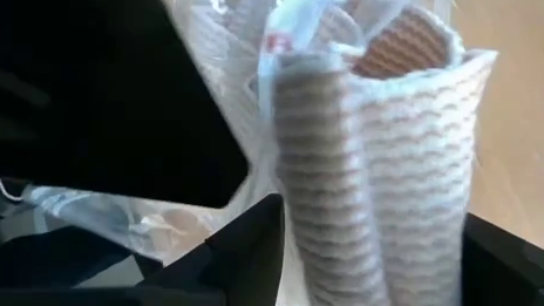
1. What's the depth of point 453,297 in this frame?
Roughly 8.0 centimeters.
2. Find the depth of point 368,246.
Roughly 7.8 centimeters.
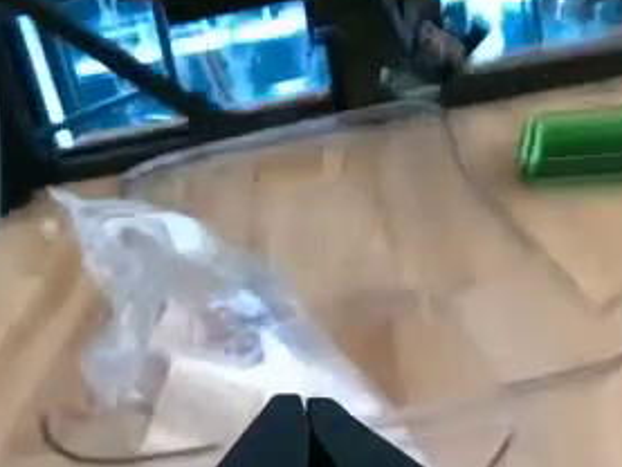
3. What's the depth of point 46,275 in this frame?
Roughly 54.6 centimeters.
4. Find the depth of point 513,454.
Roughly 30.1 centimeters.
